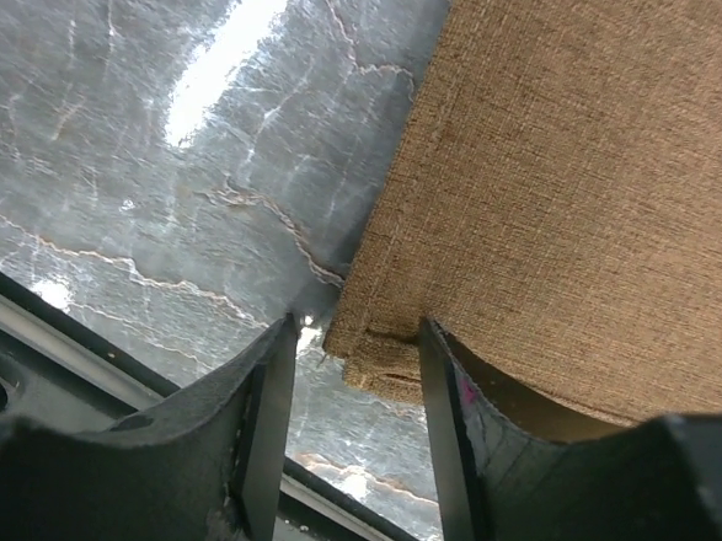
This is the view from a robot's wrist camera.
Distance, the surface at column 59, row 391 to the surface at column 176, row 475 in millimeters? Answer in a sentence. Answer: A straight line from the surface at column 59, row 391 to the surface at column 176, row 475 would be 136 millimetres long.
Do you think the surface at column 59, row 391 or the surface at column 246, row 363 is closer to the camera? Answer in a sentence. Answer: When the surface at column 59, row 391 and the surface at column 246, row 363 are compared by distance to the camera, the closer is the surface at column 246, row 363.
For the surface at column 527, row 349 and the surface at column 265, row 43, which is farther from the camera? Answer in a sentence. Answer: Measured from the camera, the farther of the surface at column 527, row 349 and the surface at column 265, row 43 is the surface at column 527, row 349.
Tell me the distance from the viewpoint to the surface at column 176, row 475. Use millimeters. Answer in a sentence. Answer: Measured from the camera, the surface at column 176, row 475 is 52 millimetres away.
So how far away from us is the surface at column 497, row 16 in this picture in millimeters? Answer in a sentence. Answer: The depth at the surface at column 497, row 16 is 119 millimetres.
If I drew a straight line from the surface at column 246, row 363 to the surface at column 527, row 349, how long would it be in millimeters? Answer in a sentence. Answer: The 3D distance between the surface at column 246, row 363 and the surface at column 527, row 349 comes to 95 millimetres.
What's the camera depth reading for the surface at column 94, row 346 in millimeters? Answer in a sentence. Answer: The camera is separated from the surface at column 94, row 346 by 155 millimetres.
